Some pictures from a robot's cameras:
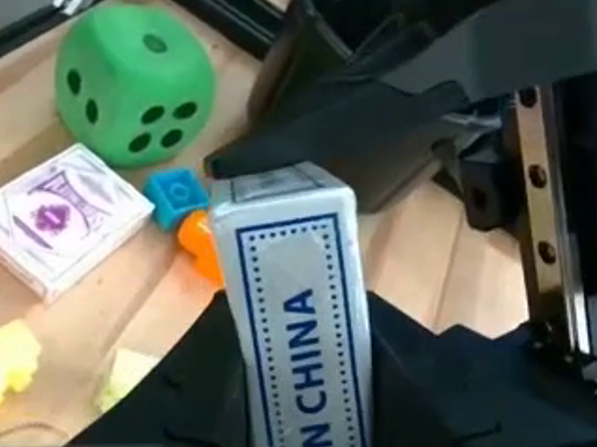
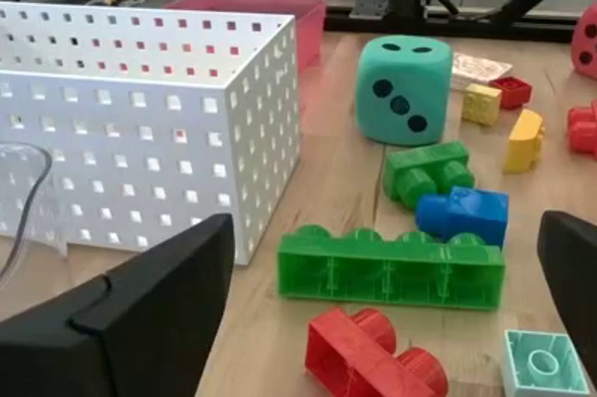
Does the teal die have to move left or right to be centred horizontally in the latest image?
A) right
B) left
B
